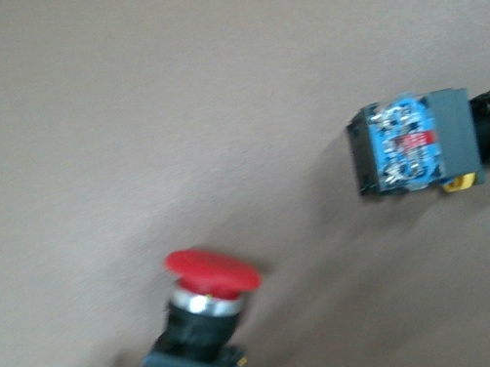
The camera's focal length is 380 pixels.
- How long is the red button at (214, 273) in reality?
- 1.4 inches
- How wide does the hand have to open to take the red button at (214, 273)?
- 0.6 inches
